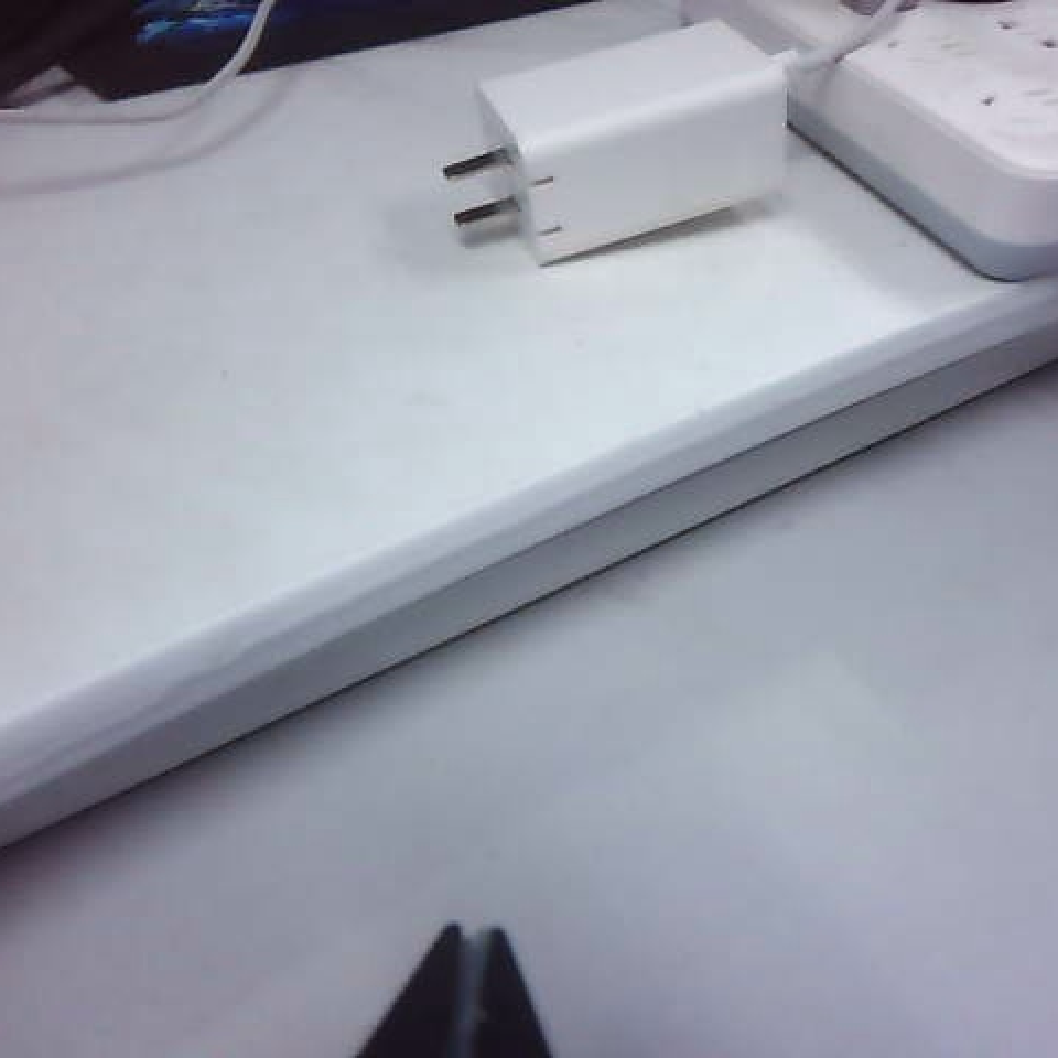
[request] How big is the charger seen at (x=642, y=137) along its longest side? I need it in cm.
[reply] 9.2 cm
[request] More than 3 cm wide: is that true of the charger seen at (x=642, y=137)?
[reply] yes
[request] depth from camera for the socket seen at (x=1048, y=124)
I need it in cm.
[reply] 23.0 cm
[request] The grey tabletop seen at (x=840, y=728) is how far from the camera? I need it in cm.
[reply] 20.8 cm
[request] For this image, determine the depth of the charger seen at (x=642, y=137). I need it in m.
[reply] 0.234 m
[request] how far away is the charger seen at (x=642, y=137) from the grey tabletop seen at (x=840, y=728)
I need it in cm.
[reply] 14.1 cm
